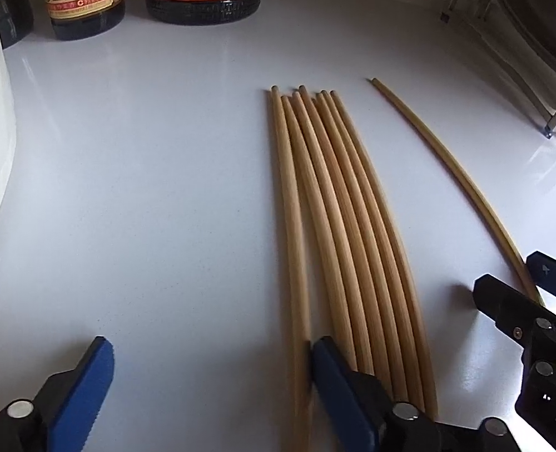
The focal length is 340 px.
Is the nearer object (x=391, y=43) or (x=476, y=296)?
(x=476, y=296)

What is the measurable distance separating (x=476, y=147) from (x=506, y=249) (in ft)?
0.27

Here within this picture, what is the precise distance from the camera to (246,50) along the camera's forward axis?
0.738 ft

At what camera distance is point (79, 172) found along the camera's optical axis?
0.488 feet

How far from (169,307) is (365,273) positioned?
82 mm

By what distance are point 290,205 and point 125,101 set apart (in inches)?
4.68

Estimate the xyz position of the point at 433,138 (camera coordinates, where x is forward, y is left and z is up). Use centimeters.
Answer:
(20.3, -10.3, 5.8)

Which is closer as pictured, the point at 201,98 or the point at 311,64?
the point at 201,98

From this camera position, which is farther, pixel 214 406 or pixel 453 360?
pixel 453 360

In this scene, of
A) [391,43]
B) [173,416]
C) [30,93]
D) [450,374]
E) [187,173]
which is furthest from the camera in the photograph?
[391,43]

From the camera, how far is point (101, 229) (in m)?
0.14

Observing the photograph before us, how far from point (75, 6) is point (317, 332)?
0.28 meters

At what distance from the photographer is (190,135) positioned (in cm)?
17.1

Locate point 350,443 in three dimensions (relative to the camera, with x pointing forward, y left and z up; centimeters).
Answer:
(7.5, -2.2, -5.6)

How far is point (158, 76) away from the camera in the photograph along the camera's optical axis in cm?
19.6

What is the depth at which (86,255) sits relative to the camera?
0.13 meters

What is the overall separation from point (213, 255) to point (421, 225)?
0.347 feet

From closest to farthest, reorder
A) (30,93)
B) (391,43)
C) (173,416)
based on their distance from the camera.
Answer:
(173,416) → (30,93) → (391,43)

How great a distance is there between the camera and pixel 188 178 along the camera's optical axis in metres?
0.16

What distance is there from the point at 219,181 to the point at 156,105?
0.07m

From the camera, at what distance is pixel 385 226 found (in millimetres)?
159

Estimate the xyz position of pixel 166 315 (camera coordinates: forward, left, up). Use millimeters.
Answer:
(121, 42, -34)

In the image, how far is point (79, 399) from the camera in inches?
2.75
